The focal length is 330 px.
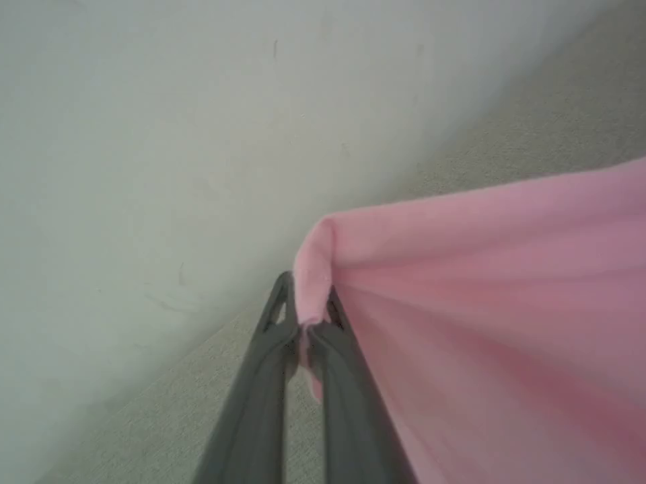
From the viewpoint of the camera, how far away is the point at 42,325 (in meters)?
0.29

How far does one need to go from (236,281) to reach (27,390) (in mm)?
234

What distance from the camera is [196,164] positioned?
28.9cm

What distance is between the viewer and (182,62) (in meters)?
0.24

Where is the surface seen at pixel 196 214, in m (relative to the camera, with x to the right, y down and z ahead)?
(-0.121, -0.026, 0.314)

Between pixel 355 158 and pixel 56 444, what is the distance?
486 mm

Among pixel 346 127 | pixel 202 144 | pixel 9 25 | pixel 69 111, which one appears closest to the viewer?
pixel 9 25

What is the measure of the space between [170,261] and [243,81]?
184 millimetres

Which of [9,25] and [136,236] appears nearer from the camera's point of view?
[9,25]

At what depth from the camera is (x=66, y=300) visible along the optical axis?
0.960 ft

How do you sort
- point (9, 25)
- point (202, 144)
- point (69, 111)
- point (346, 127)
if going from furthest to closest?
point (346, 127)
point (202, 144)
point (69, 111)
point (9, 25)

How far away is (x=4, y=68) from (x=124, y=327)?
248mm

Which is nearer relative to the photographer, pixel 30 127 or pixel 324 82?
pixel 30 127

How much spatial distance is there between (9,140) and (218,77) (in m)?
0.15

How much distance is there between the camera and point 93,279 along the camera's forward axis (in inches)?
11.64

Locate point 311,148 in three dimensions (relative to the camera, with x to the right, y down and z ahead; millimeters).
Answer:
(-12, -96, 337)

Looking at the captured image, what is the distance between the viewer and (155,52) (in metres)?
0.23

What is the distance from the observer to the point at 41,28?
194 mm

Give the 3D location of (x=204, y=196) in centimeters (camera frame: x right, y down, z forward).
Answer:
(-11.2, -4.3, 30.8)

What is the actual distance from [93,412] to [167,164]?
1.033 ft

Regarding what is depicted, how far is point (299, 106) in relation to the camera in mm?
308

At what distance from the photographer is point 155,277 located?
32.6 centimetres

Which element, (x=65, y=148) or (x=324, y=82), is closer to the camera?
(x=65, y=148)
